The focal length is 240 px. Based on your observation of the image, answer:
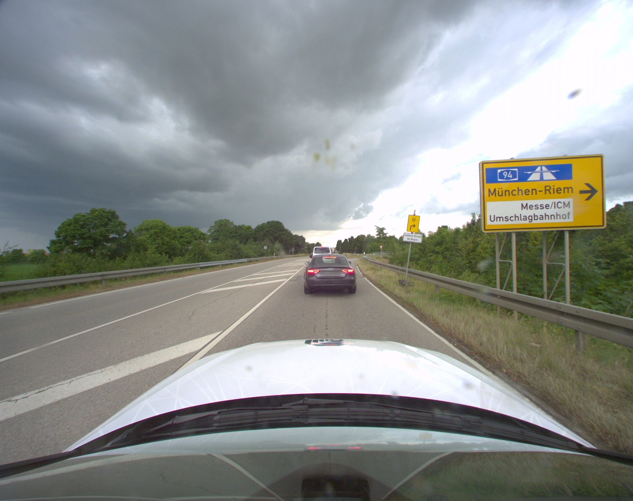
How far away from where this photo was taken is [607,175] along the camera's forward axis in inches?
184

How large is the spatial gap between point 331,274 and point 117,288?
31.2ft

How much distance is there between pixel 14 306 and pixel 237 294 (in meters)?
6.03

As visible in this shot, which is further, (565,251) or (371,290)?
(565,251)

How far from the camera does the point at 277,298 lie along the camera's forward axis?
768 centimetres

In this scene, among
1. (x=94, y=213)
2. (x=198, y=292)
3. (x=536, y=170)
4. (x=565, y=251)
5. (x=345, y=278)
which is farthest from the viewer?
(x=94, y=213)

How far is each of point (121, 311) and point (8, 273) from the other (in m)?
8.13

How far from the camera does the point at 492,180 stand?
197 inches

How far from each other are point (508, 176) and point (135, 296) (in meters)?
11.6

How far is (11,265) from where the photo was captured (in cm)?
1031

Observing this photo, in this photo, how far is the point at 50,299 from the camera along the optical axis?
7.72 m

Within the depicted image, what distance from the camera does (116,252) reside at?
134 ft

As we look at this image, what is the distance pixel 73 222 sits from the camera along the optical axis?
3221 centimetres

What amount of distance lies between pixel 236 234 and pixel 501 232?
6805 cm

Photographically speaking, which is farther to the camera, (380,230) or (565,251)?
(380,230)

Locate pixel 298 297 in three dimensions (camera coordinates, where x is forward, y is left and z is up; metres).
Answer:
(7.64, 0.71, -1.54)

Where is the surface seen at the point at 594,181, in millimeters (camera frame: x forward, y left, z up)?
(4872, -5631, 1372)

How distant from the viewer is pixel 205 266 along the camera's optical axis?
18921mm

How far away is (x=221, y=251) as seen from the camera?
28.5m

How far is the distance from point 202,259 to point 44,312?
16.4m

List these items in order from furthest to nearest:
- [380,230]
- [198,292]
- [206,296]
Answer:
[380,230], [198,292], [206,296]

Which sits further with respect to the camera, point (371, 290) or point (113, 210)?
point (113, 210)

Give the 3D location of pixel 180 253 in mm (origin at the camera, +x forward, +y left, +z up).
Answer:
(56380, 33481, -924)
